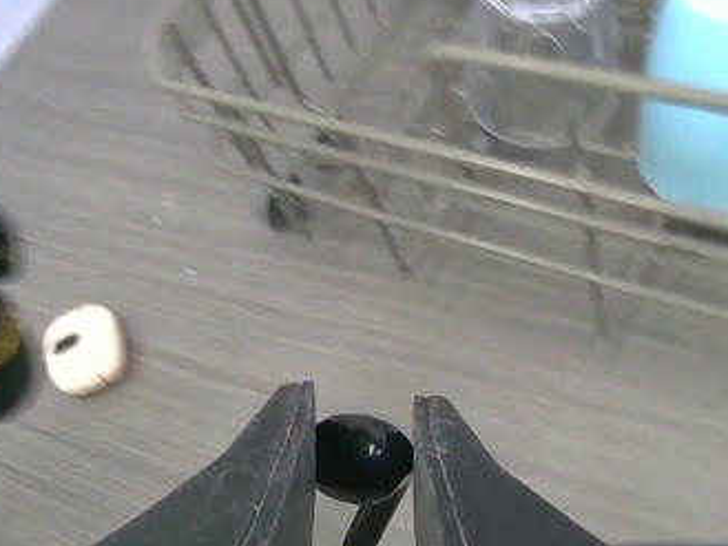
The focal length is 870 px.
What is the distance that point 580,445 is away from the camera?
406mm

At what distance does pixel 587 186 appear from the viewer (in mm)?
303

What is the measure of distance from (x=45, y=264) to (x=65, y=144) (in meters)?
0.11

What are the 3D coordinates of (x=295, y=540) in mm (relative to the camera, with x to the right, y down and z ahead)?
(-9, 34, 108)

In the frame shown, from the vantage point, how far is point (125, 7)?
2.346 feet

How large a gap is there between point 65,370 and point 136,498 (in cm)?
8.8

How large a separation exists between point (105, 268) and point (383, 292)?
0.628ft

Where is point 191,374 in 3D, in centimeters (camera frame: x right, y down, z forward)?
(-9.8, 5.8, 49.3)

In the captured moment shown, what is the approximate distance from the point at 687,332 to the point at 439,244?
0.14 m

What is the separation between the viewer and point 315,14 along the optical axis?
0.64m

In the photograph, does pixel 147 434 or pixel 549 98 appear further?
pixel 147 434

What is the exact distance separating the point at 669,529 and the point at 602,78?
0.21 meters

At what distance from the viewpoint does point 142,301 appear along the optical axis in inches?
21.08

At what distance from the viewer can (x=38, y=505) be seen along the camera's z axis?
472 millimetres

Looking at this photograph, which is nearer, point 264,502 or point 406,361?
point 264,502

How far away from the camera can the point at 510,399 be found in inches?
16.96

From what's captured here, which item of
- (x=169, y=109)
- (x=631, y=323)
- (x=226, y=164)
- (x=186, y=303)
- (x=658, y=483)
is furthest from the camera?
(x=169, y=109)

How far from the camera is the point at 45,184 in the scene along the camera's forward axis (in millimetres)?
621

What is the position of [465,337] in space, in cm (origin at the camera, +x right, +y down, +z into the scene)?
(5.4, 3.4, 45.8)

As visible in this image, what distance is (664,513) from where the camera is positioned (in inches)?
14.87

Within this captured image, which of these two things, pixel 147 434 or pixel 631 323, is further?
pixel 147 434

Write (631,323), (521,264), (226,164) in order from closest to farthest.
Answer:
(631,323), (521,264), (226,164)

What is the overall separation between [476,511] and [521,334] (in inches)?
14.37
